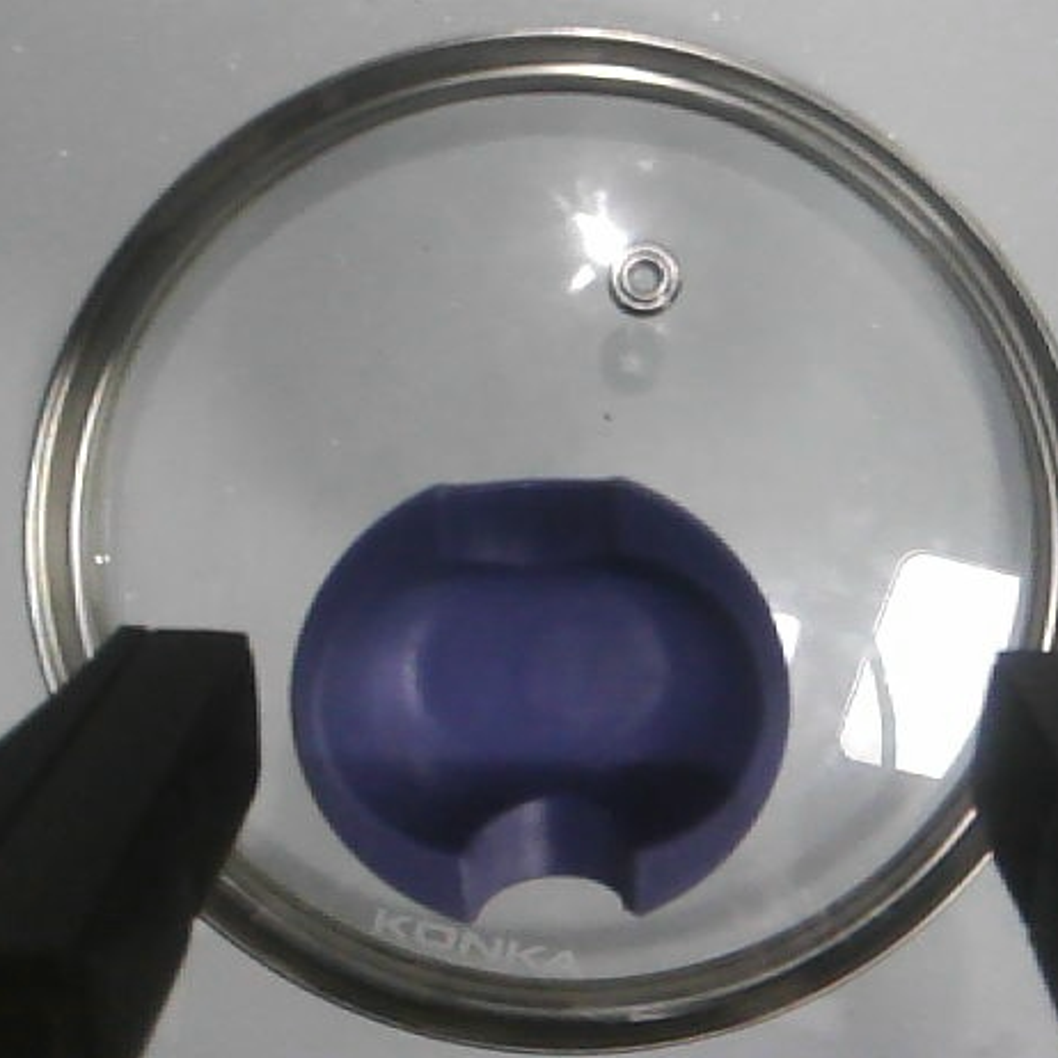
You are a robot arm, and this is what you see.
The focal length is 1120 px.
Input: In the real world, how wide is the purple-blue knob at (x=537, y=695), in centimetres?
Output: Around 6 centimeters across.
Input: What's the depth of the purple-blue knob at (x=537, y=695) in this frame, in centimetres?
Output: 15 centimeters.
Input: Estimate depth: the lid at (x=559, y=546). Give it in centimetres.
Output: Around 14 centimeters.
